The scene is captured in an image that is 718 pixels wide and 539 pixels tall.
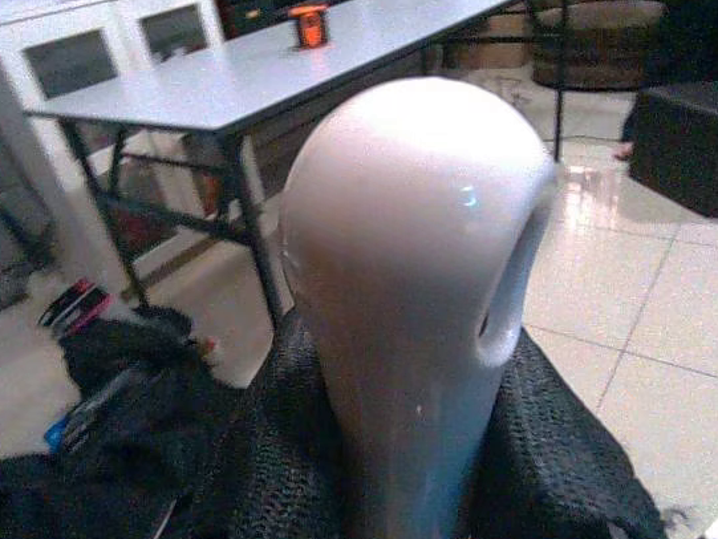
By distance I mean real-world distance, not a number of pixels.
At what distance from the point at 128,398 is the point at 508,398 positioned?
3.096 ft

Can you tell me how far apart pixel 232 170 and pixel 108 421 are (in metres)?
0.454

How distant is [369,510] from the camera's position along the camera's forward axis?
2.63 inches

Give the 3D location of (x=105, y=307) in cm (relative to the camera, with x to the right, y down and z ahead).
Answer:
(-47.9, 7.2, 100.4)

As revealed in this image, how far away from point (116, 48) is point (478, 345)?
5.191 feet

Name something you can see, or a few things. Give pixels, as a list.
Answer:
- broom handle [414,298]

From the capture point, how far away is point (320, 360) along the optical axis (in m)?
0.064

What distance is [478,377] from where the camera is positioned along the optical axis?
0.060m

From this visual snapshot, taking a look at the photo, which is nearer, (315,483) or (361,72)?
(315,483)

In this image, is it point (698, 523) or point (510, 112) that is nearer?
point (510, 112)

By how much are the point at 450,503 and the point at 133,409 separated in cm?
89.7

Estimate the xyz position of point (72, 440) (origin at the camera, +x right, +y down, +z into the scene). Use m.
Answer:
(-0.463, 0.275, 0.848)

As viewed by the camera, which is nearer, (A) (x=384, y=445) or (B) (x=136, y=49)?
(A) (x=384, y=445)

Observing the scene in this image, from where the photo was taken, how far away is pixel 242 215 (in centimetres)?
86.0

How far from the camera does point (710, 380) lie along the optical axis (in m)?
1.013

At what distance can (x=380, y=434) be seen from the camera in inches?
2.35

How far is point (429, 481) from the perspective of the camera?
0.210 feet

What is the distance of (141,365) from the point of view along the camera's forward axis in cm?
95.7
